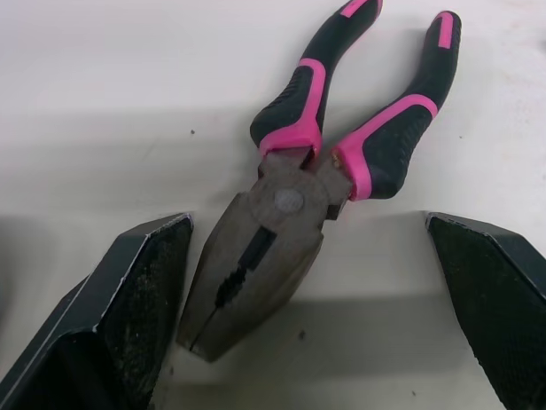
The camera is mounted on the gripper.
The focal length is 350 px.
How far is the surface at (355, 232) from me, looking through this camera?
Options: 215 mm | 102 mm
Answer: 102 mm
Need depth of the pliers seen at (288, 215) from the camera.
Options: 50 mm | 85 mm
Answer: 85 mm
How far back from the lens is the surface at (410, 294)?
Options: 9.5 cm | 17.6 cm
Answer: 9.5 cm
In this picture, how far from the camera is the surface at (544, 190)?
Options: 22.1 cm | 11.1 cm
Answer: 11.1 cm
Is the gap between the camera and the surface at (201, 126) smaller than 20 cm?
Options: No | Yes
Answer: Yes
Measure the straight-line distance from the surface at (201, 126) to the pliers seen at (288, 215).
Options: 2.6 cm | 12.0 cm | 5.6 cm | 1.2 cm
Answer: 5.6 cm
